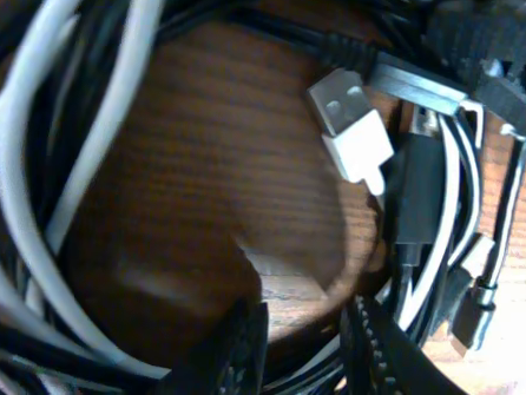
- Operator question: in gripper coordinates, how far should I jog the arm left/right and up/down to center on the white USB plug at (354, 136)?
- right by 1.3 centimetres, up by 4.2 centimetres
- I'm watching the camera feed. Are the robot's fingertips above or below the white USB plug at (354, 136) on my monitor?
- below
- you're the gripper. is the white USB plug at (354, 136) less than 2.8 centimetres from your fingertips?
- nope
